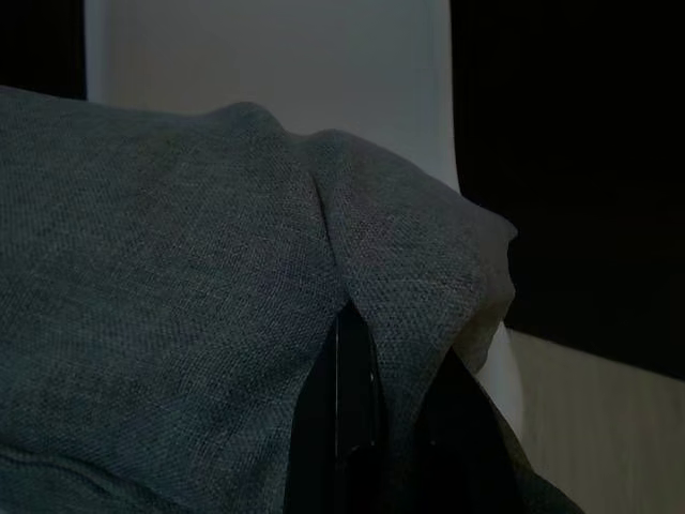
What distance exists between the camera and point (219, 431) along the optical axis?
8.9 cm

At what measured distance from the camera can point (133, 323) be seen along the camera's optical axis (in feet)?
0.323

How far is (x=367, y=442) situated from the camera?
0.066 m

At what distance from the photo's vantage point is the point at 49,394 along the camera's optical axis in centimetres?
9.5

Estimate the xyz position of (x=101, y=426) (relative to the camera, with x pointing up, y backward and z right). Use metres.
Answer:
(-0.037, -0.092, -0.052)

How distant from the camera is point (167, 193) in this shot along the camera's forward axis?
0.400ft

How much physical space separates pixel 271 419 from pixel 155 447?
24 mm

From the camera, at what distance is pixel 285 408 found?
0.303 feet

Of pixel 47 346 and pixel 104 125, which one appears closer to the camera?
pixel 47 346

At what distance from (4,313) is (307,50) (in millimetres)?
379

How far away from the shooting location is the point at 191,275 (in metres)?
0.106

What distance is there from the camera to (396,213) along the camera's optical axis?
105 millimetres

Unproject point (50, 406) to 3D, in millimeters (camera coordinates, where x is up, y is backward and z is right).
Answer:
(-34, -94, -64)

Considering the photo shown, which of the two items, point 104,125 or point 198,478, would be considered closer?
point 198,478

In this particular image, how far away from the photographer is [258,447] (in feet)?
0.296

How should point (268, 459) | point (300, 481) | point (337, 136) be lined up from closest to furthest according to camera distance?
point (300, 481) → point (268, 459) → point (337, 136)

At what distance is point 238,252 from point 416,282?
49 millimetres

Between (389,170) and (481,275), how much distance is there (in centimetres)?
5.2

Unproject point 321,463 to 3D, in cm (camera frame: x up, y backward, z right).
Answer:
(-3.2, -6.5, -0.3)

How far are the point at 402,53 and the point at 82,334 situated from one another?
15.65 inches

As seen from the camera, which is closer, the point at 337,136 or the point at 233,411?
the point at 233,411

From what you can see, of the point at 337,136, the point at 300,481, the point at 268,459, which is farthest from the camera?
the point at 337,136

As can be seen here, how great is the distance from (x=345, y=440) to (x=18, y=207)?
11.1 cm
